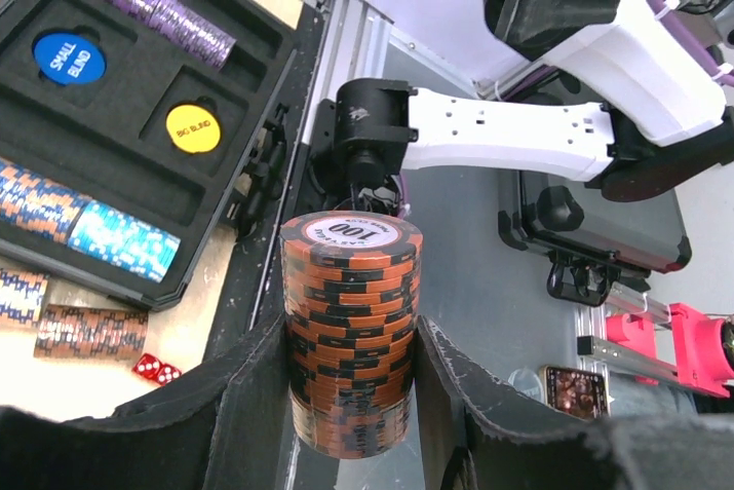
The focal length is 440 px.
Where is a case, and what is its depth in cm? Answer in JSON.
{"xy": [81, 134], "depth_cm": 35.2}
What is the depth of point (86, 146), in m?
0.36
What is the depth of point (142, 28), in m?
0.39
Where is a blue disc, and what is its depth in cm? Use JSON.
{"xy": [70, 59], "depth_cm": 36.5}
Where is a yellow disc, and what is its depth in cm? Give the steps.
Location: (190, 122)
Endpoints: (166, 128), (219, 128)
Size in pixels = 219 − 166 = 53 px
Physical size ≈ 4.6 cm
Depth = focal length × physical size / size in pixels = 440 × 4.6 / 53 = 38.2 cm
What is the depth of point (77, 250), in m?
0.32
